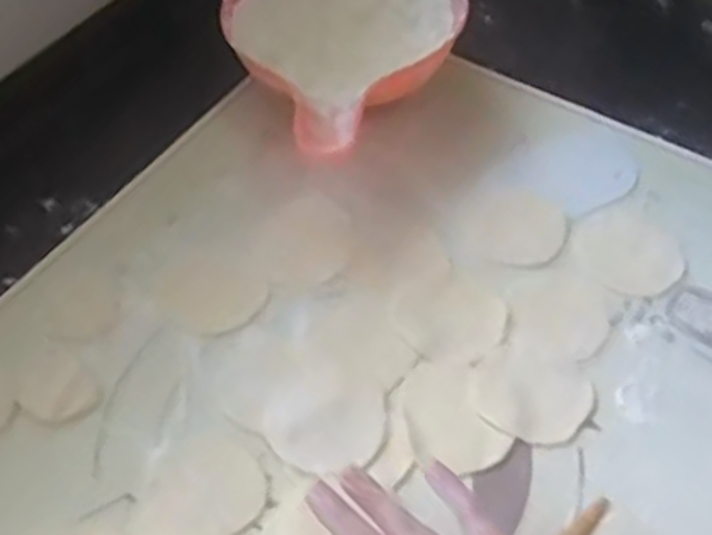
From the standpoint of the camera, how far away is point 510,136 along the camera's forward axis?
2.288 feet

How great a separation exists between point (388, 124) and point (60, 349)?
27.6cm

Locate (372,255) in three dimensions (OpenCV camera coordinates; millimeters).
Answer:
(11, -8, 627)

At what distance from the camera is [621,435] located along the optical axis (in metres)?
0.547

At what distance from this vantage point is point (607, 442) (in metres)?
0.545

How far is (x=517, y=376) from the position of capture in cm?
56.3

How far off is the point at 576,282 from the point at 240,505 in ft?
0.805

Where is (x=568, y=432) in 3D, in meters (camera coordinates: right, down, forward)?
(0.117, 0.091, 0.546)

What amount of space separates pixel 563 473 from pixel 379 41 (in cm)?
34.3

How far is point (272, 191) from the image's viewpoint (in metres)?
0.662

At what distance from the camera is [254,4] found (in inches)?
27.37

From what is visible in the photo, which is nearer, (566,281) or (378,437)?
(378,437)

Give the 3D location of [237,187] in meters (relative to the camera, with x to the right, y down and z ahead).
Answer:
(-0.080, -0.054, 0.664)

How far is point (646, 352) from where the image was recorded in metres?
0.578

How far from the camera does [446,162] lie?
680 millimetres

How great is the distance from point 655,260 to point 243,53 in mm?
298

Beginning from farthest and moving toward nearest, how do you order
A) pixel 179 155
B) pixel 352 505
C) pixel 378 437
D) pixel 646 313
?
pixel 179 155 > pixel 646 313 > pixel 378 437 > pixel 352 505

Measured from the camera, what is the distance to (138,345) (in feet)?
1.916

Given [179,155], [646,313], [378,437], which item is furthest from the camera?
[179,155]

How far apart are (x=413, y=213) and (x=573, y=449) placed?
0.635 feet

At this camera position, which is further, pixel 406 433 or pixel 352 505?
pixel 406 433

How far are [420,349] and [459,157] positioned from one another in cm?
16.7

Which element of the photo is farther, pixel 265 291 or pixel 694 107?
pixel 694 107
